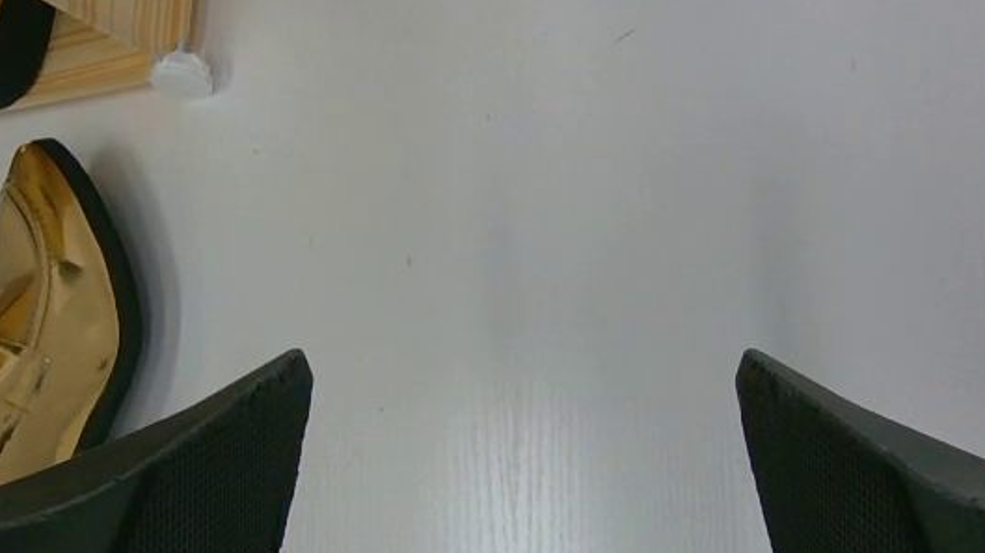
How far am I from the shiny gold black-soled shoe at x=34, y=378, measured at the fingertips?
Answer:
14.1 inches from the fingertips.
